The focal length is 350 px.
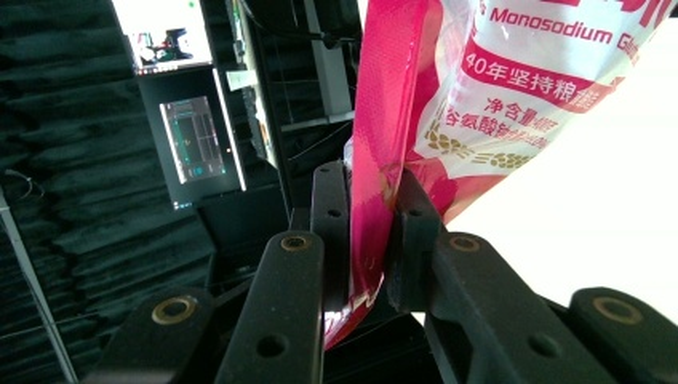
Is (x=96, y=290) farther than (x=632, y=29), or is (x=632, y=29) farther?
(x=96, y=290)

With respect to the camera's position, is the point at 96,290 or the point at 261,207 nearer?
the point at 261,207

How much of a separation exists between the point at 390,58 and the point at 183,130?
65.78 inches

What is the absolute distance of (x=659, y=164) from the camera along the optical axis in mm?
209

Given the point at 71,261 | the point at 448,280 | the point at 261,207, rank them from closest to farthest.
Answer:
1. the point at 448,280
2. the point at 261,207
3. the point at 71,261

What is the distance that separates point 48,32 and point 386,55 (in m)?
2.280

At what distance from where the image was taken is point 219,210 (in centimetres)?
172.8

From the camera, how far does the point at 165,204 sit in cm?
192.6

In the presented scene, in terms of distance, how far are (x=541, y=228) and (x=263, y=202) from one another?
1.525m

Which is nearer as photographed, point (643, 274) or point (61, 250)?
point (643, 274)

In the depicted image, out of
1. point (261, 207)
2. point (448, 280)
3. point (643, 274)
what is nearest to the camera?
point (448, 280)

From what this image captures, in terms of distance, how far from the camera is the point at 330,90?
5.261 feet

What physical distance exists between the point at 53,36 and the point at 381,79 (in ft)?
7.438

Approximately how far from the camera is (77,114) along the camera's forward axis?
1768mm

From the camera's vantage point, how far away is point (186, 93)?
153.8 cm

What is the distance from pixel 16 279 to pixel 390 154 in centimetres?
250.5

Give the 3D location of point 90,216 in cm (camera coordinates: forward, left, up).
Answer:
(186.1, 134.2, -13.4)

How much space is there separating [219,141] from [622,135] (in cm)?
157.5

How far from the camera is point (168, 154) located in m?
1.577

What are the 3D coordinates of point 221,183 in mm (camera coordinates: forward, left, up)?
(1650, 557, 42)

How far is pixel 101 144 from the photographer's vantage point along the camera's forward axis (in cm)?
181.3

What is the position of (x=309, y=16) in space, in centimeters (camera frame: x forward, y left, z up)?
(124.7, 10.6, 63.1)

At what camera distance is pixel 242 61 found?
141.4 centimetres
